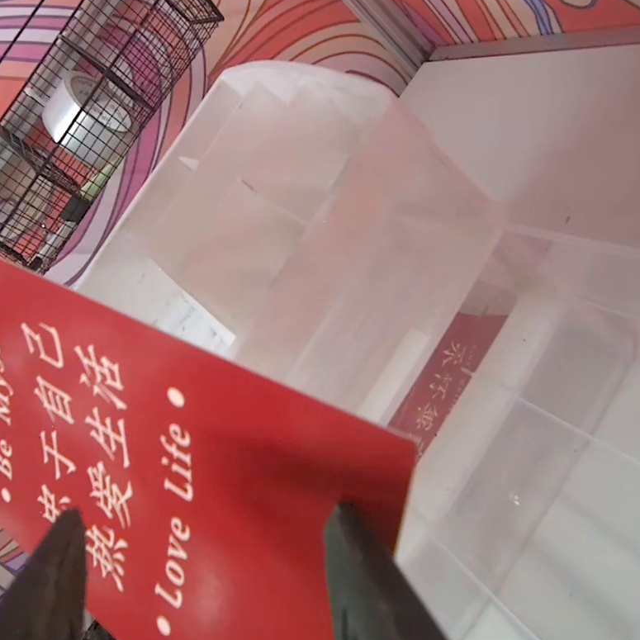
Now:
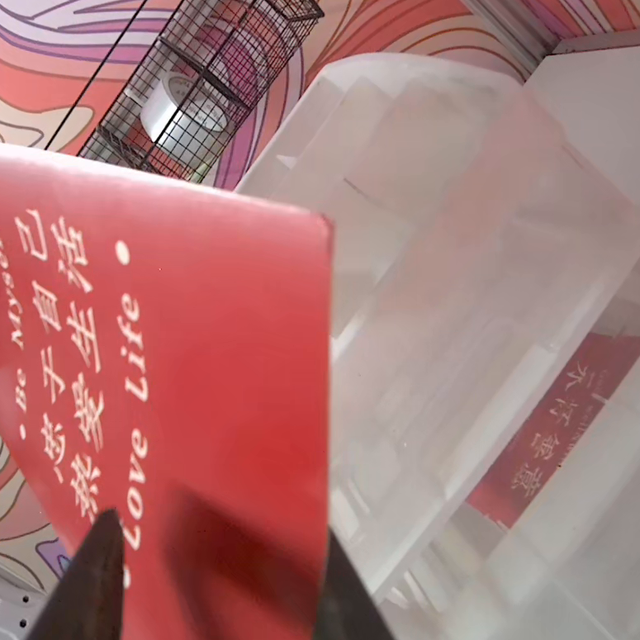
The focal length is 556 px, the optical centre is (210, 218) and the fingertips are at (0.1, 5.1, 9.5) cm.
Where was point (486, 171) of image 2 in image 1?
[366, 173]
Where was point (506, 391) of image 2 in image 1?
[389, 371]
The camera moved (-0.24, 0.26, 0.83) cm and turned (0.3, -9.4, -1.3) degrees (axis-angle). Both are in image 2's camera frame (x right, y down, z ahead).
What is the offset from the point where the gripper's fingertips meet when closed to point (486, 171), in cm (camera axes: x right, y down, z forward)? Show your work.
Same point in image 1: (366, 173)
Lens distortion: small
With the camera's turn undone = (366, 173) rotated by (-0.3, 9.4, 1.3) degrees = (471, 178)
Shift in x = 471 − 486 = -15 px
Pixels from centre = 471 − 210 = 261 px
Depth = (focal length × move right − pixels from centre × move ahead) ÷ shift = (556 × (-0.24) − 261 × 0.83) ÷ (-15) = (-133.44 − 216.63) ÷ (-15) = -350.07 ÷ (-15) = 23.3 cm
Right of the camera = (x − centre x) × depth ÷ focal length = (486 − 210) × 23.3 ÷ 556 = 11.6 cm
Down from the camera = (y − centre y) × depth ÷ focal length = (171 − 218) × 23.3 ÷ 556 = -2.0 cm
From the fingertips = (right, down, depth) − fingertips = (11.6, -2.0, 23.3) − (0.1, 5.1, 9.5) = (11.5, -7.1, 13.8) cm
Between the fingers? no
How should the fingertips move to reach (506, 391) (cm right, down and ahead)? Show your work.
Same point in image 1: (389, 371)
Lens distortion: small, but non-square pixels can throw off triangulation
Depth ≈ 25.5 cm
Right of the camera ≈ 13.7 cm
Down from the camera ≈ 7.4 cm
From the fingertips = (right, down, depth) − fingertips = (13.7, 7.4, 25.5) − (0.1, 5.1, 9.5) = (13.6, 2.3, 16.0) cm
Between the fingers? no
